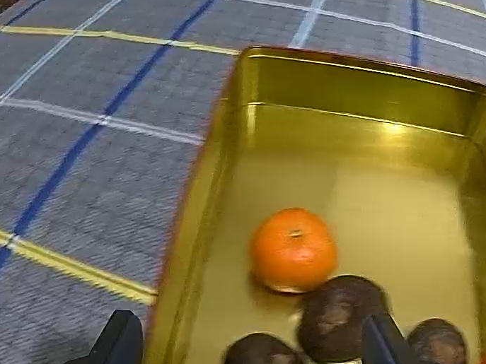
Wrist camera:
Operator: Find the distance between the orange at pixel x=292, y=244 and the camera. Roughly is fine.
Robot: 19 cm.
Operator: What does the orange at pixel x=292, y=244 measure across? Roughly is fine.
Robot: 4 cm.
